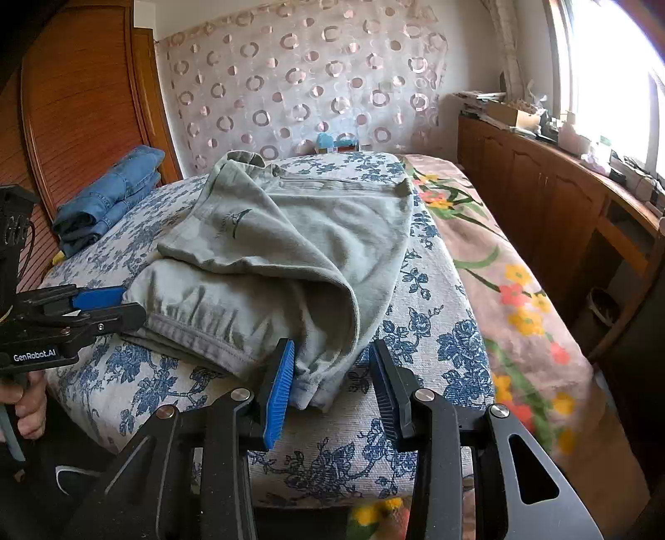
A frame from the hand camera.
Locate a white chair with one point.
white chair not visible
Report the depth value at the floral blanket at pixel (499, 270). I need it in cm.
57.7
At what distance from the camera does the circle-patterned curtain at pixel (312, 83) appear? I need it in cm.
155.4
